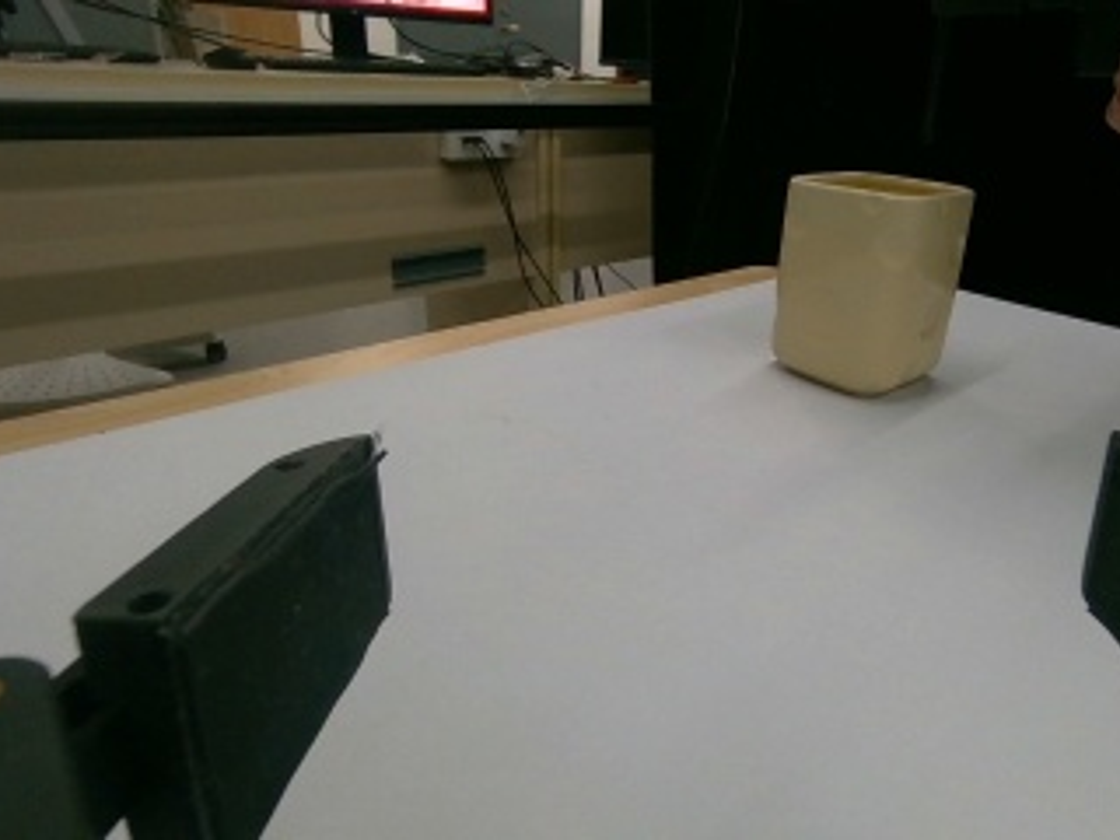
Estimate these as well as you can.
how far away is the cup from the camera in this shot
[inches] Round it. 15
Ignore everything else; how wide is the cup? [inches] Round it. 4
